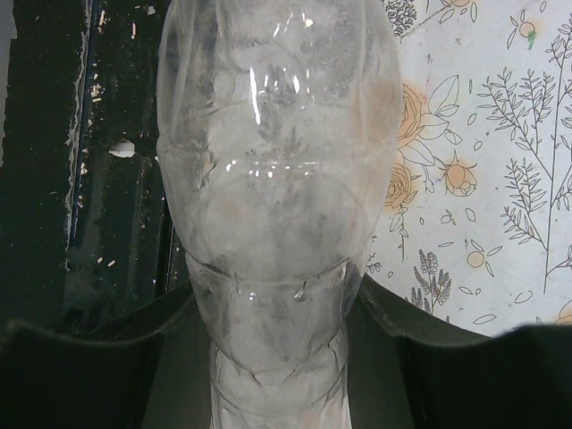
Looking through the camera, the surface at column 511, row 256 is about 20 centimetres away.
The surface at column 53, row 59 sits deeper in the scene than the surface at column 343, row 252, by 15 centimetres.
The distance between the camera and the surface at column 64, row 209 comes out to 23 centimetres.
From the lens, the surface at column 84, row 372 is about 5 centimetres away.
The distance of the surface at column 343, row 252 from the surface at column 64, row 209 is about 22 centimetres.
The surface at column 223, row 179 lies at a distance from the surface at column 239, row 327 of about 3 centimetres.
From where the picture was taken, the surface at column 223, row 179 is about 7 centimetres away.
